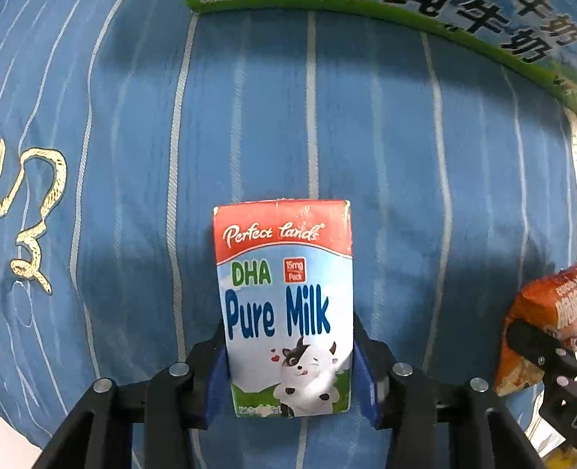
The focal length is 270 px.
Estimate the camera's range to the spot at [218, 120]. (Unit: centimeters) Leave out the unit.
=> 10.2
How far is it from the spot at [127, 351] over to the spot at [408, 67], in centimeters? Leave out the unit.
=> 19.7
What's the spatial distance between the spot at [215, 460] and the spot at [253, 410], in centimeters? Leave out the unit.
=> 8.3
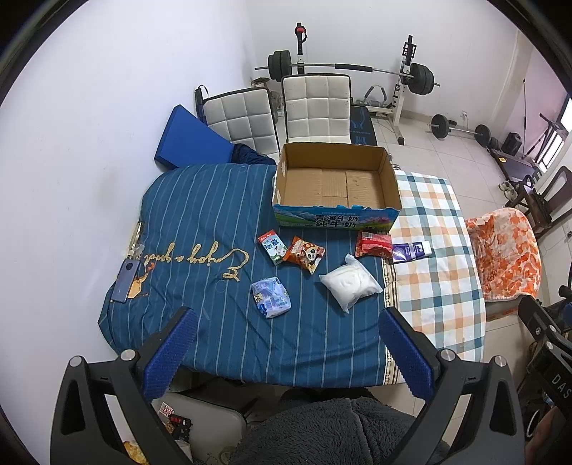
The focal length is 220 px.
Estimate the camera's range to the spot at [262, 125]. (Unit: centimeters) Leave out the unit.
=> 107.9
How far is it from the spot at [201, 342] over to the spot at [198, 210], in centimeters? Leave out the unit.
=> 41.1
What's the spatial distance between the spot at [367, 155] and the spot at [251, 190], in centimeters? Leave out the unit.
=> 39.9
